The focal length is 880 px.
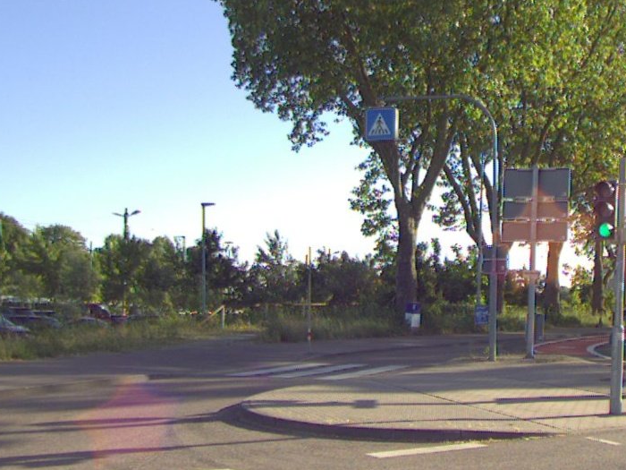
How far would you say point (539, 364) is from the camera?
1875cm

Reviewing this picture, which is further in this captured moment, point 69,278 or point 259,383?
point 69,278

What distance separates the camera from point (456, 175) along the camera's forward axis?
151 feet

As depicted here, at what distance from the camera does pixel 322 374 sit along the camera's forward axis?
54.0 ft

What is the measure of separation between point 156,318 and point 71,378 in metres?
14.5

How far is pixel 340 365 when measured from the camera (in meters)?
18.7

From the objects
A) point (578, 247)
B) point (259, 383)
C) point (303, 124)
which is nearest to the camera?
point (259, 383)

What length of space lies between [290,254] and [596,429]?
131 feet

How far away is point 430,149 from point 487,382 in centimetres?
2413

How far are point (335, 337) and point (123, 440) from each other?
64.2 ft

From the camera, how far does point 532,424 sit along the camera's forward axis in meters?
10.0

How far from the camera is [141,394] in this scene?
13.2 metres

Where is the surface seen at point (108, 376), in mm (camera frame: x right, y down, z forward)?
(-3584, 2405, 15720)

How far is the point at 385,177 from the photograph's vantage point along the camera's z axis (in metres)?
39.0

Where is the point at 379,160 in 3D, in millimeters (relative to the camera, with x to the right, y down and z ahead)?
(3037, -3120, 39307)

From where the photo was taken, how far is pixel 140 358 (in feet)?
62.8

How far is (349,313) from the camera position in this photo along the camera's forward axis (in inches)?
1353

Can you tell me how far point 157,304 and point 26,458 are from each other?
1085 inches

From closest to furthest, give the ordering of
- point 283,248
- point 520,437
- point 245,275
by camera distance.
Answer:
point 520,437, point 245,275, point 283,248

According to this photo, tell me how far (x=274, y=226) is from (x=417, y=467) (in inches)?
1701

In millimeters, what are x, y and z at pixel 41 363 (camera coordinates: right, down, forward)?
(-5023, 2330, 16702)

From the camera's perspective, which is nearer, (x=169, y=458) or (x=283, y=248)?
(x=169, y=458)

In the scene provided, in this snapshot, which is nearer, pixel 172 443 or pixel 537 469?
pixel 537 469
